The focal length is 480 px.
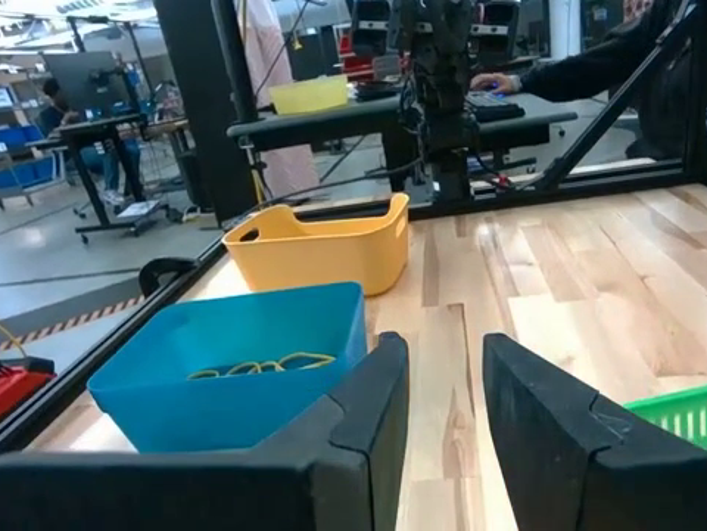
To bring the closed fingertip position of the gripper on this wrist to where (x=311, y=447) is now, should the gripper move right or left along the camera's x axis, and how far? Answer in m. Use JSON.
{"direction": "left", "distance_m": 0.027}

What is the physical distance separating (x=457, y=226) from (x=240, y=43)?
28.96 inches

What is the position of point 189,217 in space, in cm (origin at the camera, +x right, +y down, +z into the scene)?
(-144.6, -42.5, 442.2)

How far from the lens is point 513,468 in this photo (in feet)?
0.27

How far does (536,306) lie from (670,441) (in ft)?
1.33

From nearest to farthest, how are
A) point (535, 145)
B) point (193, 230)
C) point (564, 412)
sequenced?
point (564, 412) → point (535, 145) → point (193, 230)

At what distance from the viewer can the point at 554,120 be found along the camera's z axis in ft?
3.21

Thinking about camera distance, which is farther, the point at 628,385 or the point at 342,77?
the point at 342,77

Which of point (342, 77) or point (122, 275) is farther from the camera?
point (122, 275)

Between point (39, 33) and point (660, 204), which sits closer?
point (660, 204)

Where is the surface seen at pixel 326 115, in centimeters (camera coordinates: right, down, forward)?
(-5.8, -33.6, 108.8)

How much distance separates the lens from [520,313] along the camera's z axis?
0.43m

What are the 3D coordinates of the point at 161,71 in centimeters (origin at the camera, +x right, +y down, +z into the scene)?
(-188.0, -191.2, 492.3)

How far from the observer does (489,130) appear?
3.289 feet

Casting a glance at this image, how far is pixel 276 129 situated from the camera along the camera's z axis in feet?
3.65

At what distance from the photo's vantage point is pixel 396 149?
1101mm

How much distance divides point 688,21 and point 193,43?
319.9cm

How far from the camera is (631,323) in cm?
38.1

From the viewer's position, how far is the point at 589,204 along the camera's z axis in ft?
2.15

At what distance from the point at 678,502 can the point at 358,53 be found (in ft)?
1.90

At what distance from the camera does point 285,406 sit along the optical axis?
0.32 meters

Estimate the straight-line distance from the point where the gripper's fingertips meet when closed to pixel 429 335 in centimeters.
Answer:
33.1

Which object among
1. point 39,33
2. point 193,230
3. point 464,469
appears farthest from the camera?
point 39,33

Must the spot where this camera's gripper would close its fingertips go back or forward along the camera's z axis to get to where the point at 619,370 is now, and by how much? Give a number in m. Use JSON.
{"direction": "forward", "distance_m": 0.225}

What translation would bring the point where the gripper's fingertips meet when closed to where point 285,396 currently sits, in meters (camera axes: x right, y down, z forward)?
(-0.066, 0.065, 0.210)

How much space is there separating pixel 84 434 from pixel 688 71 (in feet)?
2.70

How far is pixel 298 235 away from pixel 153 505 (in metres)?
0.63
